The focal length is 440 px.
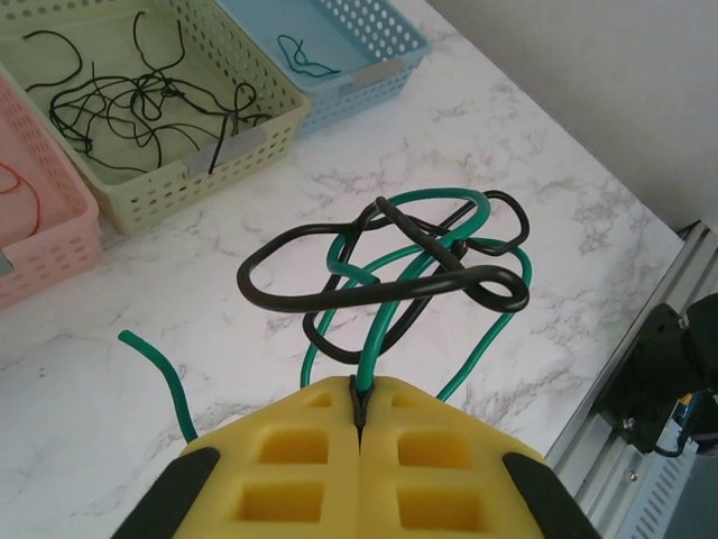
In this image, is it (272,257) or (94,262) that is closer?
(94,262)

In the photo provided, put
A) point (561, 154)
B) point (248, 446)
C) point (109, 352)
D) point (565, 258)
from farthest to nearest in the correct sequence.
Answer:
point (561, 154) → point (565, 258) → point (109, 352) → point (248, 446)

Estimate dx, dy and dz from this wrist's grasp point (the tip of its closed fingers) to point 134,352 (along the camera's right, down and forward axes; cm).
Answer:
(-18.3, 3.8, 25.9)

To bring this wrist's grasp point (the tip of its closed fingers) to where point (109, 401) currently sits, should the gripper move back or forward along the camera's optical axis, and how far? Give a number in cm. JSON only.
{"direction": "forward", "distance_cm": 23.8}

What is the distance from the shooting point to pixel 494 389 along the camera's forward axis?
43.4 cm

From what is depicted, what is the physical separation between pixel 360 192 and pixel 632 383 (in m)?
0.363

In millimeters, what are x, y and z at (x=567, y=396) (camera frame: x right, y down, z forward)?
(220, 134, 454)

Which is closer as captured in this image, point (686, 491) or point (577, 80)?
point (686, 491)

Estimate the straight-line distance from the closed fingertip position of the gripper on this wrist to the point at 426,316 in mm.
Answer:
362

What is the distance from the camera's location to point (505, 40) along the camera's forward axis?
2.422 feet

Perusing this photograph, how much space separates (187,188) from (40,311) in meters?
0.154

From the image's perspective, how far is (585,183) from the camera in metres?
0.628

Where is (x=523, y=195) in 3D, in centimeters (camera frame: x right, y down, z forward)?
(22.0, -9.6, 57.6)

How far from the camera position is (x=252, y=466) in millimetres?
61

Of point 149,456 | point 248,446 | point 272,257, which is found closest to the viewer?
point 248,446

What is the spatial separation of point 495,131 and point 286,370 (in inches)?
17.74

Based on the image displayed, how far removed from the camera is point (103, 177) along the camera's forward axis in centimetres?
40.7

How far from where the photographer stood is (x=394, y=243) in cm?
47.9

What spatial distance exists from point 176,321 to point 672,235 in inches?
26.53

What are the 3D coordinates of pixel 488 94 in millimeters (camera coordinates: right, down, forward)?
(199, -262, 657)

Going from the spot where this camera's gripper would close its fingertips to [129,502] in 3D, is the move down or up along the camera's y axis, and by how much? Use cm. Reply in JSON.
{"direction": "down", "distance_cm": 13.7}

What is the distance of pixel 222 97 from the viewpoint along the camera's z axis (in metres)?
0.495

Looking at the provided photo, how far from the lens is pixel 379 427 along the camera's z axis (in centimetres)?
7.1

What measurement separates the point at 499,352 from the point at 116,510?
1.188 feet

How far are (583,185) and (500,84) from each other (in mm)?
204

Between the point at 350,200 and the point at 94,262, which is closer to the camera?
the point at 94,262

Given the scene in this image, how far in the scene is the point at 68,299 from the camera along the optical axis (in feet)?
1.171
